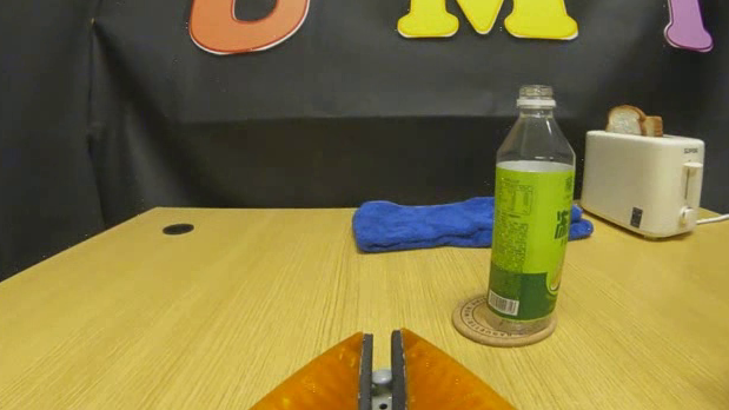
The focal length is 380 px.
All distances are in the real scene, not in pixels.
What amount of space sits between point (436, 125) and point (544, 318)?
0.47m

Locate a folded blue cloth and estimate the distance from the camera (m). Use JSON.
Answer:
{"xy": [426, 224], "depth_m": 0.511}

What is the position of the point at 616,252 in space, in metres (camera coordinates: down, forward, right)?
(0.075, 0.402, 0.321)

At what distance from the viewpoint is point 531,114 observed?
0.782 feet

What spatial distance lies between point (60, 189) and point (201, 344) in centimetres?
68.9

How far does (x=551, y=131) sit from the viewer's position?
0.23 metres

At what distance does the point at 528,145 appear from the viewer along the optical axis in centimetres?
23.8

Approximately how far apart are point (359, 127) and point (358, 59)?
0.492ft

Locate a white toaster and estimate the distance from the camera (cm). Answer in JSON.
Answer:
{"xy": [645, 183], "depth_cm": 41.6}

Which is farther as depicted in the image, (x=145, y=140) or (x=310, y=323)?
(x=145, y=140)

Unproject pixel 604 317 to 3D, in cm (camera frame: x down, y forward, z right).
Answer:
(11.7, 27.2, 21.1)

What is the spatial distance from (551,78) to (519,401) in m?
0.63

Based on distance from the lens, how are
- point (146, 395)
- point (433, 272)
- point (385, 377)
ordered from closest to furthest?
point (385, 377), point (146, 395), point (433, 272)

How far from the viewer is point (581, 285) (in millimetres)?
338

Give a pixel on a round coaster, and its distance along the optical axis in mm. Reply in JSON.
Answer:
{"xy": [468, 323], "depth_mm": 294}

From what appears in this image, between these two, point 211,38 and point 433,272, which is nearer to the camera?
point 433,272

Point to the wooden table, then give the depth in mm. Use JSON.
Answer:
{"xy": [157, 305], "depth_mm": 327}

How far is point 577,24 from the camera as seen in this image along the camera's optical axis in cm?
56.2

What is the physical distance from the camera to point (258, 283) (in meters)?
0.40

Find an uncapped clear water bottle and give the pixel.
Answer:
(531, 224)

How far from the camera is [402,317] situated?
0.32 m

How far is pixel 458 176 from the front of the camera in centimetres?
67.6
